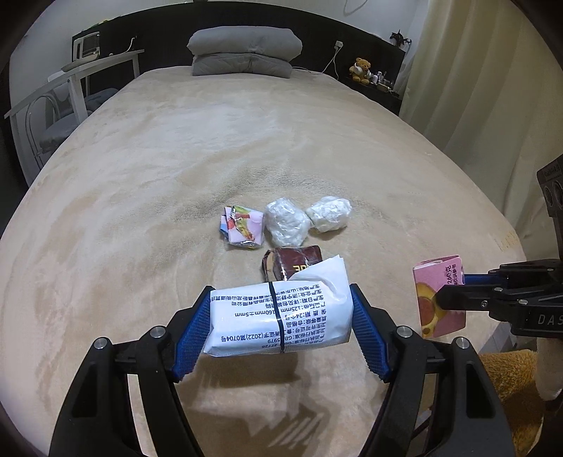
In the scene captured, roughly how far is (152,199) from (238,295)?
0.227 metres

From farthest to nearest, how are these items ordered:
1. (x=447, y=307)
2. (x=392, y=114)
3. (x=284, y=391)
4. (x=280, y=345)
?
(x=392, y=114) → (x=284, y=391) → (x=447, y=307) → (x=280, y=345)

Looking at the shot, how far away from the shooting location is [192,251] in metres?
0.224

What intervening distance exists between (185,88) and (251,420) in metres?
1.006

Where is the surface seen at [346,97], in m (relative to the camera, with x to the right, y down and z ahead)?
(0.321, -0.692, 0.911)

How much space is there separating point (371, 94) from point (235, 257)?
1946mm

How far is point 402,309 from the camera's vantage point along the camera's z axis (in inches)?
8.77

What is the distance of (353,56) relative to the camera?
54.08 inches

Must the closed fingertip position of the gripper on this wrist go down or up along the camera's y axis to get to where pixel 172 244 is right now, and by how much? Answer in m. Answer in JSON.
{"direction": "up", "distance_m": 0.024}

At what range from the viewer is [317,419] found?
0.148m

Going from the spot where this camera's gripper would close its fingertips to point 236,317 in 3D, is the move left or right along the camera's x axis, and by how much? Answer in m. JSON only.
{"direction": "left", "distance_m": 0.020}

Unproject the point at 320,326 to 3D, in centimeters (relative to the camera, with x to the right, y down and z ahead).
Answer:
(1.7, 4.2, 9.3)

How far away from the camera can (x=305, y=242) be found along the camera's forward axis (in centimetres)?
26.8

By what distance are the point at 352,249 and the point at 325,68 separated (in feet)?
6.107

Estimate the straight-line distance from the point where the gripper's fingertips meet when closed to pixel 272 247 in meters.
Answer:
0.127

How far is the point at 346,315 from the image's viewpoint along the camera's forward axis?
0.096m

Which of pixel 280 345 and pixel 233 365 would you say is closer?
pixel 280 345

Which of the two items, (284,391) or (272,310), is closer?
(272,310)

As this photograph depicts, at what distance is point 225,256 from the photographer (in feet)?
0.765

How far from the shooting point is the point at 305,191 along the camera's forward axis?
1.053 ft

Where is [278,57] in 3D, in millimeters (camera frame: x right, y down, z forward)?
(-31, -1083, 1008)

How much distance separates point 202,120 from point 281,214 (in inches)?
15.17

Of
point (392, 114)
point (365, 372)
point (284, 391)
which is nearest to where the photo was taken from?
point (284, 391)

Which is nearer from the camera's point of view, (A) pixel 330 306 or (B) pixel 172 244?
(A) pixel 330 306

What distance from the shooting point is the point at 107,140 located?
350 mm

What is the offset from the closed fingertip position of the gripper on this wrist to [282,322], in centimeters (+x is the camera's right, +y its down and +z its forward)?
(0.0, 0.4, -4.0)

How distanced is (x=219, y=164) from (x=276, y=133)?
0.618 feet
